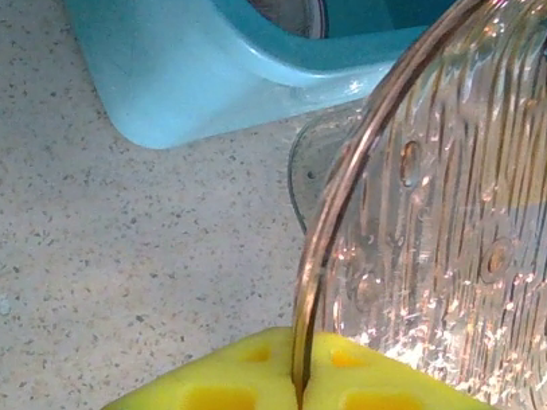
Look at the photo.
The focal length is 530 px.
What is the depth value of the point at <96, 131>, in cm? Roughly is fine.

32 centimeters

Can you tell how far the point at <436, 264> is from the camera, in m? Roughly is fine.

0.13 meters

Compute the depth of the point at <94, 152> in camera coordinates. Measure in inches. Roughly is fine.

13 inches

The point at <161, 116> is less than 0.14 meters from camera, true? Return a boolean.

False

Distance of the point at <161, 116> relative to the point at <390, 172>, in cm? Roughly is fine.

19 centimeters

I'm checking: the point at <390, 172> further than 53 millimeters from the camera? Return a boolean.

True

